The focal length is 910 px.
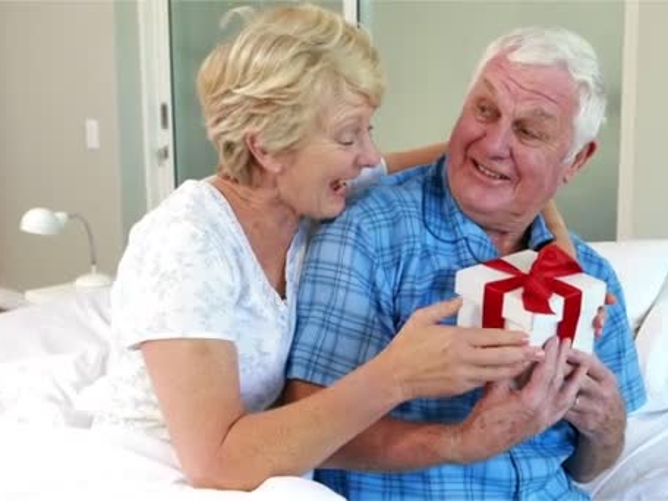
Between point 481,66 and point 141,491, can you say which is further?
point 481,66

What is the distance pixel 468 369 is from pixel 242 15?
1.90ft

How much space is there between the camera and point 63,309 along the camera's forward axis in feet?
7.30

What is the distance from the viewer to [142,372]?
1.19m

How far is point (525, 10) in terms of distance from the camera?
8.96 ft

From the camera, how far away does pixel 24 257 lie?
167 inches

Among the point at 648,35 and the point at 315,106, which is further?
the point at 648,35

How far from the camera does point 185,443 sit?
104cm

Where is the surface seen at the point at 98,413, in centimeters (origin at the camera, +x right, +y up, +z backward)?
(-34, -23, -130)

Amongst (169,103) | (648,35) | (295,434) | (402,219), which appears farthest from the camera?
(169,103)

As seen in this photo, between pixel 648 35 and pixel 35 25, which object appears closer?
pixel 648 35

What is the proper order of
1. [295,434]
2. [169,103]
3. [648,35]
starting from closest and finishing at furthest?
[295,434]
[648,35]
[169,103]

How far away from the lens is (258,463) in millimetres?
1029

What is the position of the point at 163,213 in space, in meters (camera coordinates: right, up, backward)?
(-0.21, 0.05, -1.12)

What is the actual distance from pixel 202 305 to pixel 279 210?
230 mm

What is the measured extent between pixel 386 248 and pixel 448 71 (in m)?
1.82

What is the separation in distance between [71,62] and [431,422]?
9.88 ft

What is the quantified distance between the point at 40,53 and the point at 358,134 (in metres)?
3.09

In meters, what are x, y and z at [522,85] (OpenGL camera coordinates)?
(0.26, 0.23, -1.25)

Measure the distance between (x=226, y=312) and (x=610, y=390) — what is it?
53cm

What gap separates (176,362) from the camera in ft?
3.35

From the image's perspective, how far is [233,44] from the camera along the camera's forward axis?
114 centimetres

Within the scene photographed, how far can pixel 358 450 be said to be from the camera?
3.84ft
